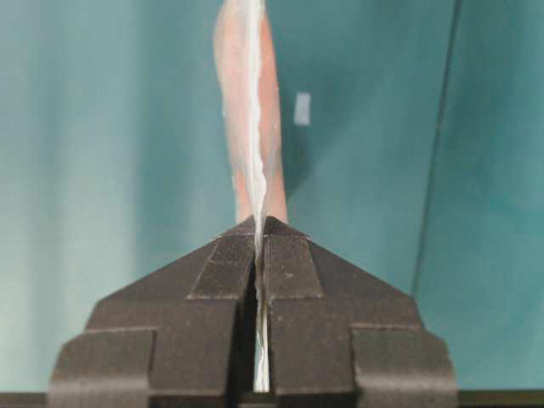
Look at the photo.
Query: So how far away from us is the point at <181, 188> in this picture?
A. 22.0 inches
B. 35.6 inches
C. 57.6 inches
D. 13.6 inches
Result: D.
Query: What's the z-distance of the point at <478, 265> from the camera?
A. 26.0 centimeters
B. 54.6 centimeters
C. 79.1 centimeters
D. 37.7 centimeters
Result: D.
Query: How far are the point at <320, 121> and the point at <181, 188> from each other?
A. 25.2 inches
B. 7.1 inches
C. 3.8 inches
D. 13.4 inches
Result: C.
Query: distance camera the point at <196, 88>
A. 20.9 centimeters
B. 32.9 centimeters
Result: B.
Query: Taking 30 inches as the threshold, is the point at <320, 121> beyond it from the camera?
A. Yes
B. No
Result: B.
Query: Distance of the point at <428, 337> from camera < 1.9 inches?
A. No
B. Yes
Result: A.
